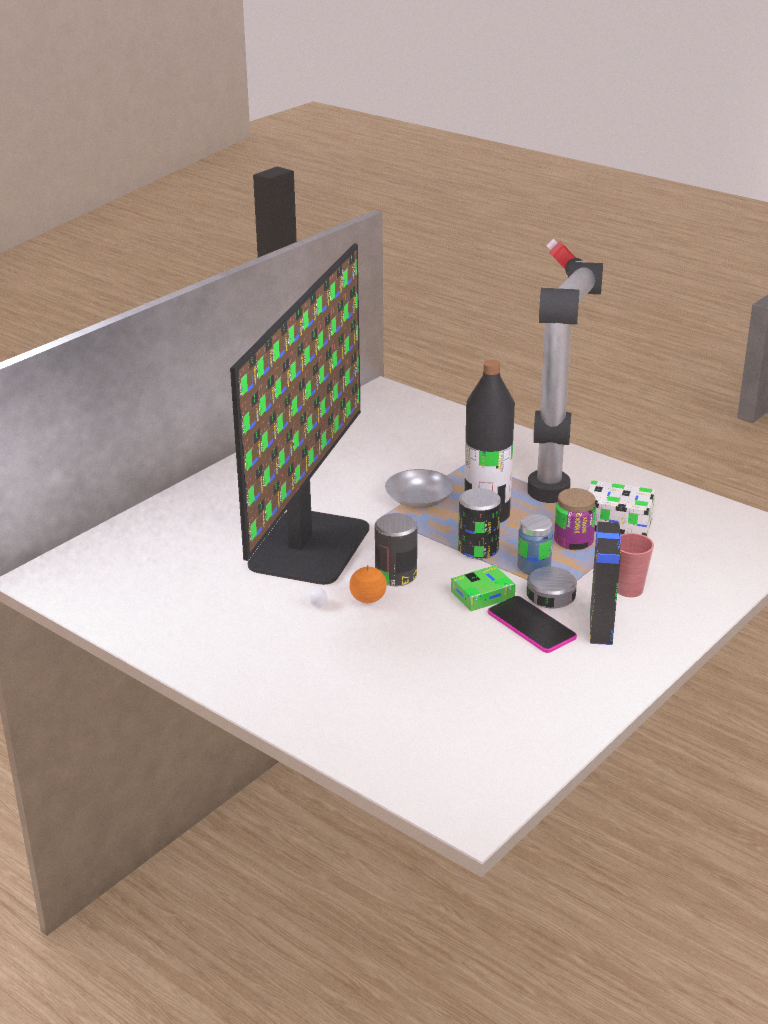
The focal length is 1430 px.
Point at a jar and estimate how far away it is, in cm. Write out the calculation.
Pixel: (534, 543)
Endpoints: (533, 570), (536, 514)
Size in the image = sqrt((536 - 533)^2 + (570 - 514)^2) = 56 px
True size: about 9.8 cm
Distance from the camera = focal length * true size / size in the image = 1430 * 9.8 / 56 = 250.3 cm
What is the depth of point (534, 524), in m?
2.493
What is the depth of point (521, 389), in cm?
515.0
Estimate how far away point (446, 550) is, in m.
2.606
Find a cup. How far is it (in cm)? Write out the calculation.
Pixel: (634, 563)
Endpoints: (634, 596), (637, 534)
Size in the image = sqrt((637 - 634)^2 + (596 - 534)^2) = 62 px
True size: about 10.7 cm
Distance from the camera = focal length * true size / size in the image = 1430 * 10.7 / 62 = 246.8 cm
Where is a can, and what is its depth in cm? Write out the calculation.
Pixel: (396, 548)
Endpoints: (396, 513), (396, 585)
Size in the image = 585 - 513 = 72 px
True size: about 12.6 cm
Distance from the camera = focal length * true size / size in the image = 1430 * 12.6 / 72 = 250.2 cm
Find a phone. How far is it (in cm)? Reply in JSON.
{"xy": [532, 624], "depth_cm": 239.1}
